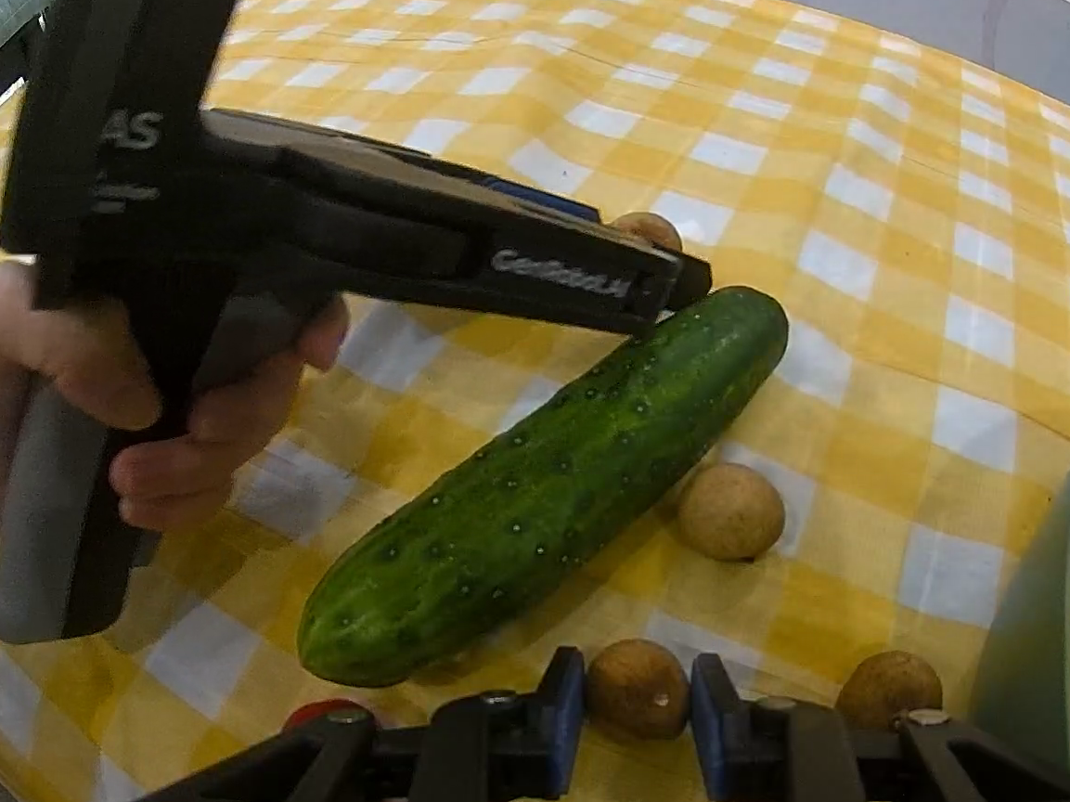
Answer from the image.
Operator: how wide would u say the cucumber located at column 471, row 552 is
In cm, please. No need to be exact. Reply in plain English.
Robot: Around 4 centimetres, I'd say.
